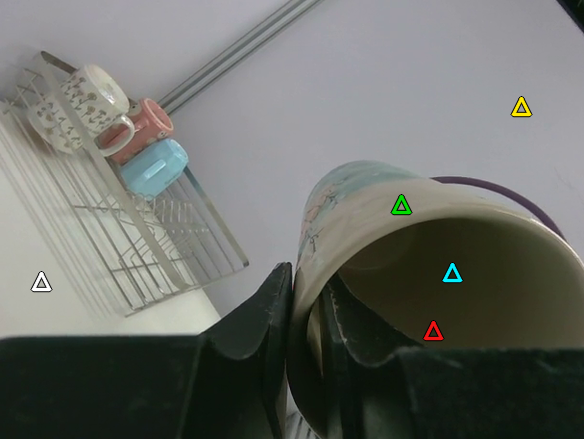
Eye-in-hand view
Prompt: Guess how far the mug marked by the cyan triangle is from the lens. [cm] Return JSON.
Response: {"value_cm": 16.6}

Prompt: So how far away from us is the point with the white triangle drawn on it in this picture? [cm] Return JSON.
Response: {"value_cm": 43.4}

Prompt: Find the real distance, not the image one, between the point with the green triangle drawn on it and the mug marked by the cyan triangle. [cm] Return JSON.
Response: {"value_cm": 7.6}

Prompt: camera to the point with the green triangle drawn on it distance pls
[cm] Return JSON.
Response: {"value_cm": 10.8}

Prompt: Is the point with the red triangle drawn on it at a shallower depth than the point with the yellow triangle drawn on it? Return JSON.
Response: {"value": true}

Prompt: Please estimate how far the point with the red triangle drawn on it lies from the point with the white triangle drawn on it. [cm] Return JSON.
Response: {"value_cm": 44.5}

